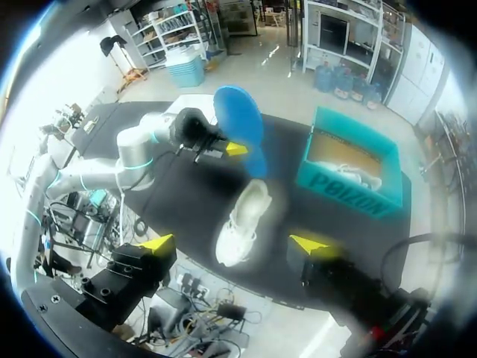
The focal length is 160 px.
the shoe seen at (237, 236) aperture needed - 3 in
